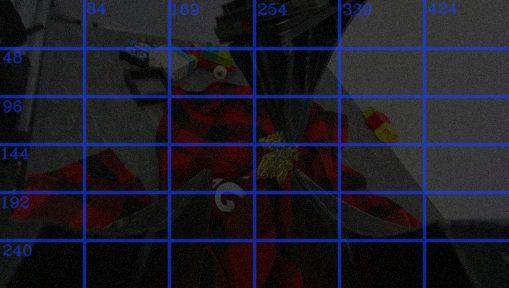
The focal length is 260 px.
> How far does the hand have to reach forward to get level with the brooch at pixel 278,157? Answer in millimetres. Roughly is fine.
~28 mm
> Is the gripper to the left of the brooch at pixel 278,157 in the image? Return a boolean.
True
